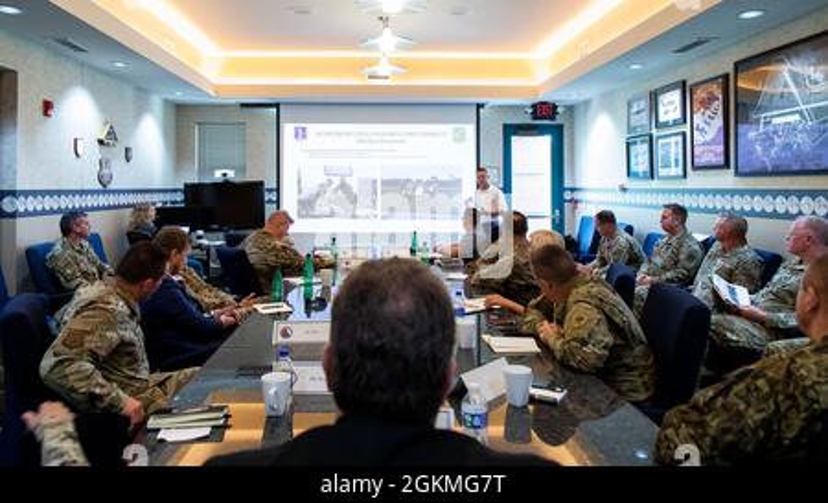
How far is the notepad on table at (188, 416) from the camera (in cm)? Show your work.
Edge pixels: (148, 418), (230, 414)
Physical size ≈ 19.9 cm
Apparent size = √((230 - 148)² + (418 - 414)²) = 82 px
Focal length ≈ 650 px
Depth = focal length × physical size / apparent size = 650 × 19.9 / 82 = 157.7 cm
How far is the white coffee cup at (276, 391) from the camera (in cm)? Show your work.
Edge pixels: (276, 371), (276, 416)
Physical size ≈ 11.5 cm
Apparent size = 416 - 371 = 45 px
Depth = focal length × physical size / apparent size = 650 × 11.5 / 45 = 166.1 cm
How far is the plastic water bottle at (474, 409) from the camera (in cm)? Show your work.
Edge pixels: (476, 382), (476, 439)
Physical size ≈ 13.3 cm
Apparent size = 439 - 382 = 57 px
Depth = focal length × physical size / apparent size = 650 × 13.3 / 57 = 151.7 cm
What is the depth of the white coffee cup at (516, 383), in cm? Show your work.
Edge pixels: (517, 364), (517, 407)
Physical size ≈ 11.4 cm
Apparent size = 407 - 364 = 43 px
Depth = focal length × physical size / apparent size = 650 × 11.4 / 43 = 172.3 cm
